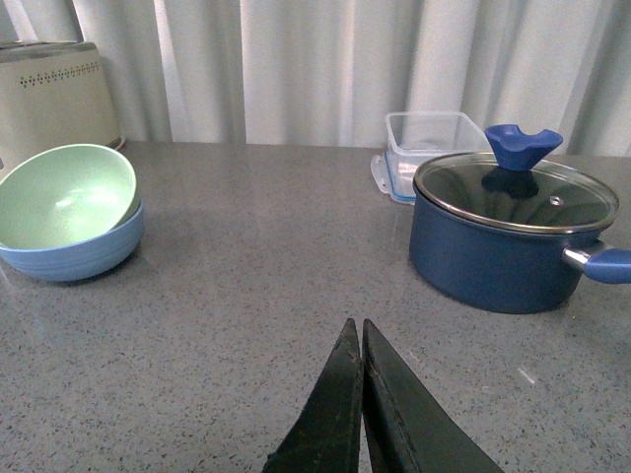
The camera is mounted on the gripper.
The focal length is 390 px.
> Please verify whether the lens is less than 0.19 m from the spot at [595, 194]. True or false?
False
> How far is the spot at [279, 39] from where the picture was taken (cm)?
Close to 67.2 cm.
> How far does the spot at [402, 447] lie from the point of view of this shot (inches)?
Somewhere near 2.5 in.
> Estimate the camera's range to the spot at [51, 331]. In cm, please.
Close to 32.5 cm.
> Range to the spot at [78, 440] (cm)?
The camera is 24.2 cm from the spot at [78, 440].
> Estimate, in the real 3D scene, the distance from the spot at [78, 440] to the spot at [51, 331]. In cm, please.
Straight line: 12.1 cm.
